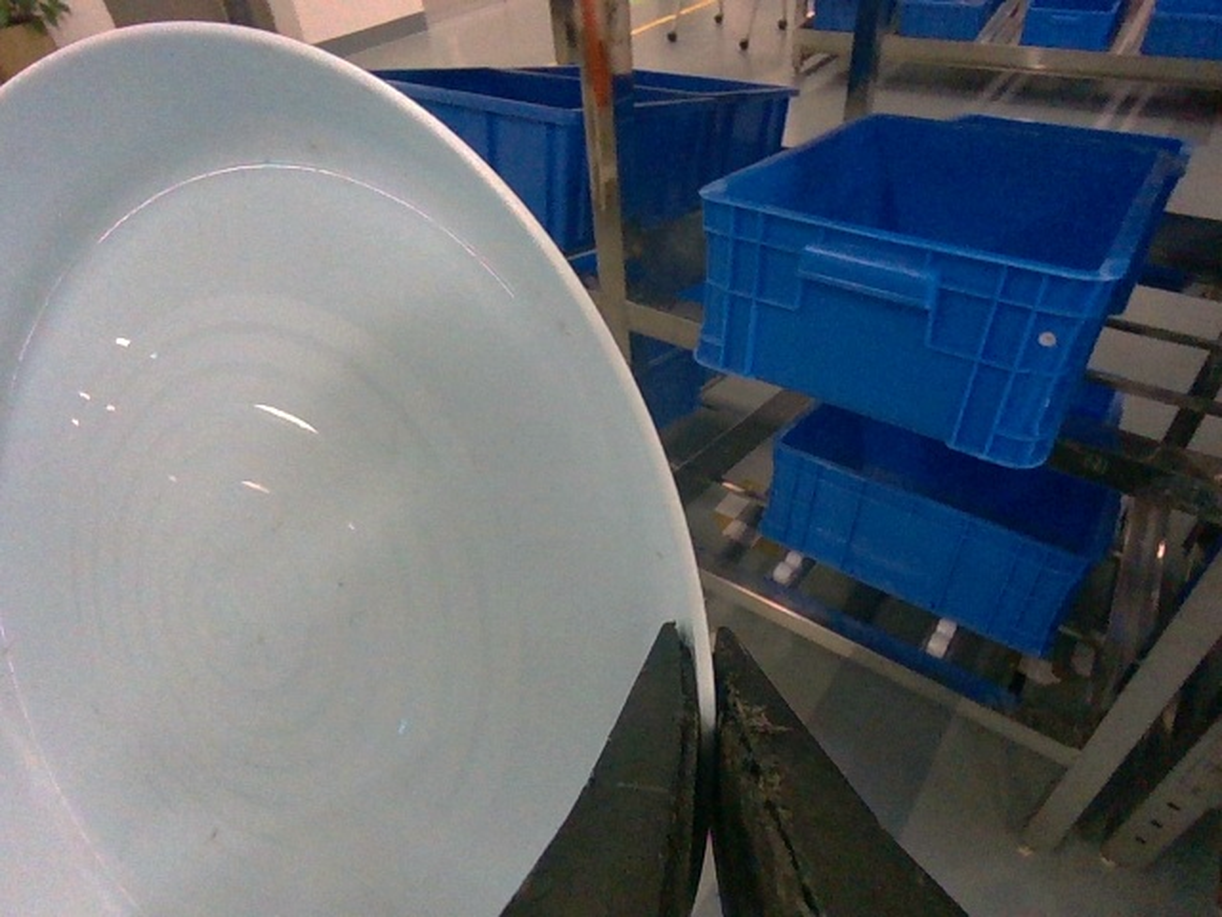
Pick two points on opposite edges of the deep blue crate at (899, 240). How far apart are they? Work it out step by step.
Real span ≈ 32.5 cm
Endpoints: (723, 181), (1112, 311)
Span in the image = √((1112 − 723)² + (311 − 181)²) = 410 px
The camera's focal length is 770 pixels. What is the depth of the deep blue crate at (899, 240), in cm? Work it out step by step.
Distance from the camera = focal length × real span / span in the image = 770 × 32.5 / 410 = 61.0 cm
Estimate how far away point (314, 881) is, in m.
0.13
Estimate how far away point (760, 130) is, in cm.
133.5
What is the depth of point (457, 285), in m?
0.11
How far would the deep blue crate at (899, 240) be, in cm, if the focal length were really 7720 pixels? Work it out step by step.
Distance from the camera = focal length × real span / span in the image = 7720 × 32.5 / 410 = 612.0 cm
